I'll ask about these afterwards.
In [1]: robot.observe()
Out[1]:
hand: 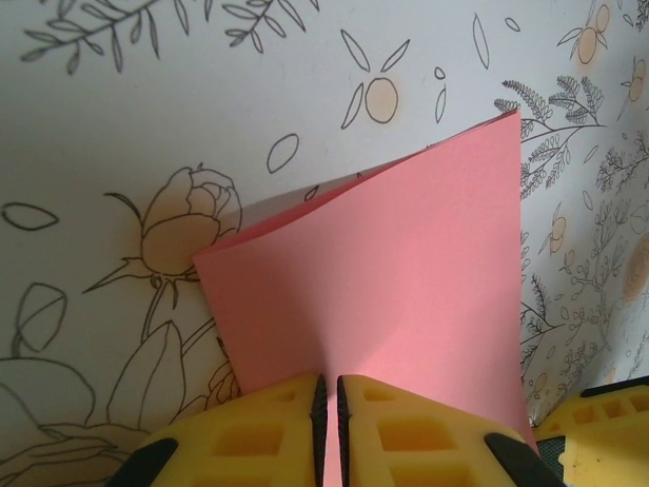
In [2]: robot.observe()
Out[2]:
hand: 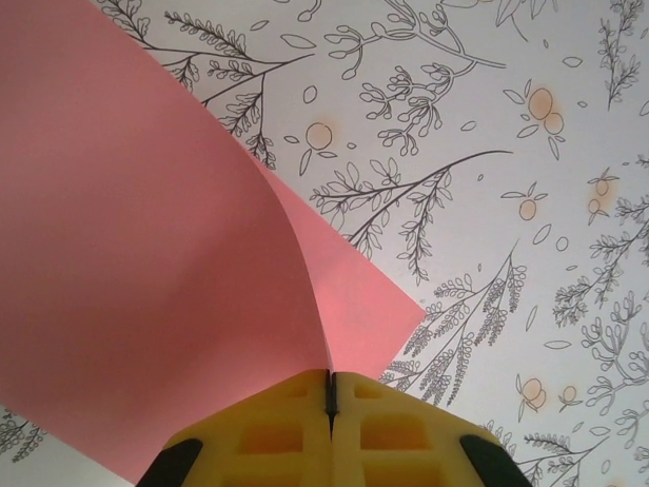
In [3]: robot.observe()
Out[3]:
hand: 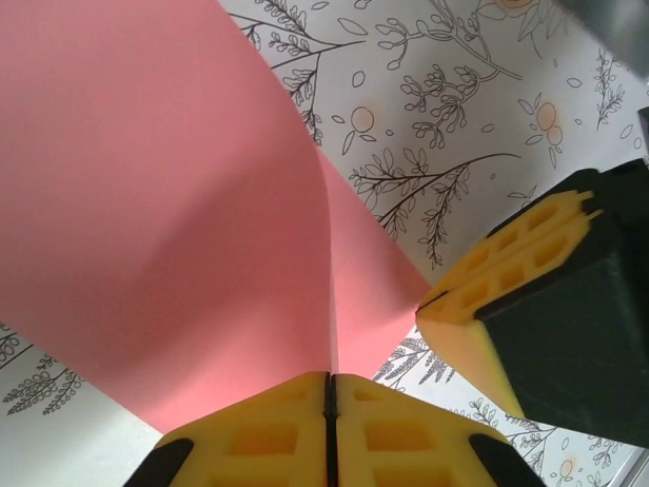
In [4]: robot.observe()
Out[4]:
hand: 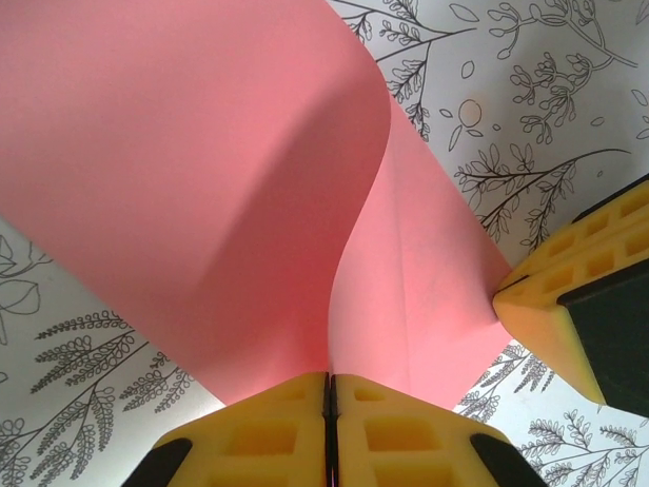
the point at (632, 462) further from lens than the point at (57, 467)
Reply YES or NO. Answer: YES
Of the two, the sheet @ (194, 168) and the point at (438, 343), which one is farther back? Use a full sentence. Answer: Of the sheet @ (194, 168) and the point at (438, 343), the more remote from the camera is the point at (438, 343).
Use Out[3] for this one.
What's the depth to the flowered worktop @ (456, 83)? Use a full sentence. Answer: The camera is separated from the flowered worktop @ (456, 83) by 6.3 inches.
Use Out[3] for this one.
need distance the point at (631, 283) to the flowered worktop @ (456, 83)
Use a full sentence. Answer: Measured point to point, the point at (631, 283) and the flowered worktop @ (456, 83) are 4.1 inches apart.
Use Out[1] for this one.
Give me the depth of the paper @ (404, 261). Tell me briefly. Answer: The paper @ (404, 261) is at a depth of 3.9 inches.
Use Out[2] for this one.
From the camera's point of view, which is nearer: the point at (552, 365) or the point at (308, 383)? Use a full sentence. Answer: In the depth comparison of the point at (552, 365) and the point at (308, 383), the closer one is the point at (308, 383).
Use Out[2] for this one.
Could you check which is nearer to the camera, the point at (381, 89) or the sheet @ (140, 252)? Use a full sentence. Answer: Of the sheet @ (140, 252) and the point at (381, 89), the one nearer the lens is the sheet @ (140, 252).
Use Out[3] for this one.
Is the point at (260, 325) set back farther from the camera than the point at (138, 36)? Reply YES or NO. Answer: YES
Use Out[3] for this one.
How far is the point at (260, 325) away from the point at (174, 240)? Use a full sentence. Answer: distance from the point at (260, 325) to the point at (174, 240) is roughly 1.5 inches
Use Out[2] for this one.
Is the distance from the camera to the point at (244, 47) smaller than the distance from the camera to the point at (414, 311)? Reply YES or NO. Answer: YES
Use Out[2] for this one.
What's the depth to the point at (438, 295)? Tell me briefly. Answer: The scene depth at the point at (438, 295) is 6.0 inches.
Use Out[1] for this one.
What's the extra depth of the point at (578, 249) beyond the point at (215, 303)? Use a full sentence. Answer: Behind the point at (215, 303), at a greater camera distance, sits the point at (578, 249), by 3.6 inches.
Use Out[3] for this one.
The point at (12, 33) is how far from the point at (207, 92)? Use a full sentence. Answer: Measured point to point, the point at (207, 92) and the point at (12, 33) are 1.9 inches apart.
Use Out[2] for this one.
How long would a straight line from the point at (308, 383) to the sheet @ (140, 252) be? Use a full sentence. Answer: Going straight from the point at (308, 383) to the sheet @ (140, 252) covers 2.6 inches.
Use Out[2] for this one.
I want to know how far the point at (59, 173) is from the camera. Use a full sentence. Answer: Looking through the camera, the point at (59, 173) is about 4.3 inches away.
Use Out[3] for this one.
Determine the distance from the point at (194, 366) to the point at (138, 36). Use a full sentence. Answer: The point at (138, 36) lies at a distance from the point at (194, 366) of about 3.8 inches.
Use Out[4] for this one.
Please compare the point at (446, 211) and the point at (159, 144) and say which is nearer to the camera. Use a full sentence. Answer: Between the point at (159, 144) and the point at (446, 211), the nearer to the camera turns out to be the point at (159, 144).
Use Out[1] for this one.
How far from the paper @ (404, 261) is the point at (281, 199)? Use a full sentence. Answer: Measured in 3D, the distance from the point at (281, 199) to the paper @ (404, 261) is 1.5 inches.
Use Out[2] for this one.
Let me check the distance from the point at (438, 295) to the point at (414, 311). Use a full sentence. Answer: The point at (438, 295) and the point at (414, 311) are 0.5 inches apart.
